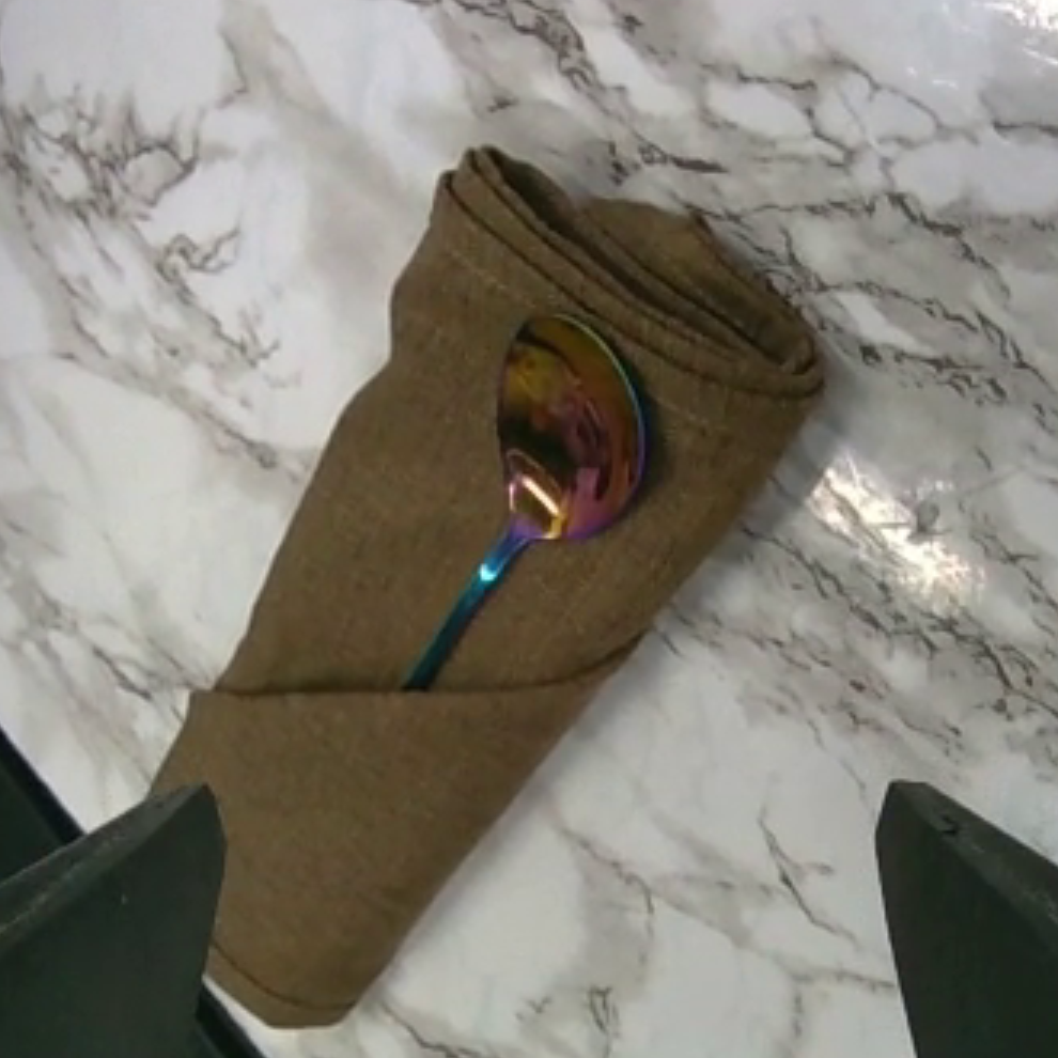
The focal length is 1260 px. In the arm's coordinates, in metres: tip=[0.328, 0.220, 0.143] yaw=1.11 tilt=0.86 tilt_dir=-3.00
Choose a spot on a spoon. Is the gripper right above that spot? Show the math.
Spoon: pixel (569, 418)
Where the gripper would land: (914, 639)
Error right in the picture: about -0.058 m
Error up in the picture: about 0.045 m
Picture right, in the arm's axes = (cos(yaw), sin(yaw)) = (cos(1.11), sin(1.11)) = (0.445, 0.896)
Picture up, in the arm's axes = (-sin(yaw), cos(yaw)) = (-0.896, 0.445)
Move = error right * picture right + error up * picture up = -0.058 * (0.445, 0.896) + 0.045 * (-0.896, 0.445) = (-0.066, -0.032) m
Target = tip + move = (0.328, 0.220) + (-0.066, -0.032) = (0.262, 0.188) m
Distance to move = sqrt((-0.066)^2 + (-0.032)^2) = 0.073 m
Lined up (within 0.02 m)? 0.073 >= 0.02, so no
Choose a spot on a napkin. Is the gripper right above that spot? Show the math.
Napkin: pixel (354, 783)
Where the gripper would land: (914, 639)
Error right in the picture: about -0.131 m
Error up in the picture: about -0.044 m
Picture right, in the arm's axes = (cos(yaw), sin(yaw)) = (cos(1.11), sin(1.11)) = (0.445, 0.896)
Picture up, in the arm's axes = (-sin(yaw), cos(yaw)) = (-0.896, 0.445)
Move = error right * picture right + error up * picture up = -0.131 * (0.445, 0.896) + (-0.044) * (-0.896, 0.445) = (-0.019, -0.137) m
Target = tip + move = (0.328, 0.220) + (-0.019, -0.137) = (0.309, 0.083) m
Distance to move = sqrt((-0.019)^2 + (-0.137)^2) = 0.138 m
Lined up (within 0.02 m)? 0.138 >= 0.02, so no
